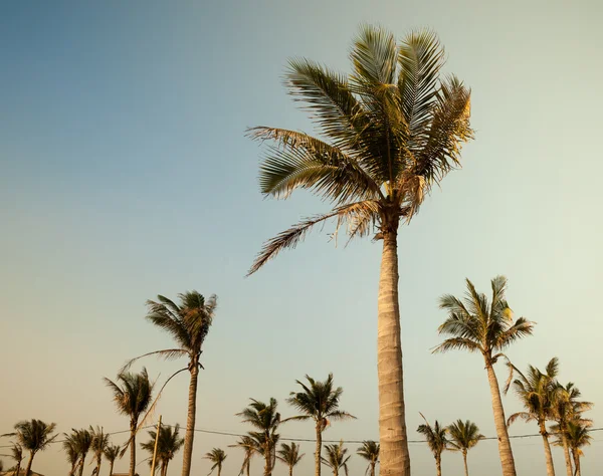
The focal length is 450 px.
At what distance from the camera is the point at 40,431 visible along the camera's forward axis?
4753 cm

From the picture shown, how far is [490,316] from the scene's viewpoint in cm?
2220

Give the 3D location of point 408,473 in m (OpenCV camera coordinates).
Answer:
(1.55, 3.41, 6.48)

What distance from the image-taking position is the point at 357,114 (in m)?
8.70

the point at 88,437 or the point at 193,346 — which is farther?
the point at 88,437

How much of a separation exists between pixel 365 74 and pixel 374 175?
2054 mm

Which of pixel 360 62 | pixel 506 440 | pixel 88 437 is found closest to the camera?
pixel 360 62

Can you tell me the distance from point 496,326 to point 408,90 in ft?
54.9

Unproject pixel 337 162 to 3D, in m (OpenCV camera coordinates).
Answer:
(0.73, -1.56, 9.22)

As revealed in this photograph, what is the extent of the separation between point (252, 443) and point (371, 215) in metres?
34.6

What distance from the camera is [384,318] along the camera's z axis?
300 inches

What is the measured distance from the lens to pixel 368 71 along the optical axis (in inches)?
346

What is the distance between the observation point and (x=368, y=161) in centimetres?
954

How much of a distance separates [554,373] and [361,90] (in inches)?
1218

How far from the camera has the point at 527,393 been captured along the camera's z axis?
29250mm

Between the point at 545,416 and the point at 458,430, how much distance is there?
2839 centimetres

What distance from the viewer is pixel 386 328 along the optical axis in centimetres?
748

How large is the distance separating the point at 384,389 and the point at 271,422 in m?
33.1

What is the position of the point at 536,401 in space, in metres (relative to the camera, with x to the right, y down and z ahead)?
(15.16, 10.55, 28.95)

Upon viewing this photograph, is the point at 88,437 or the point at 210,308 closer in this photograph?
the point at 210,308

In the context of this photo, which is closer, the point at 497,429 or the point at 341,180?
the point at 341,180

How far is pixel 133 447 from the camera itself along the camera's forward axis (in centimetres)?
3062

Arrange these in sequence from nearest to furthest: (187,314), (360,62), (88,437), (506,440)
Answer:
(360,62), (506,440), (187,314), (88,437)
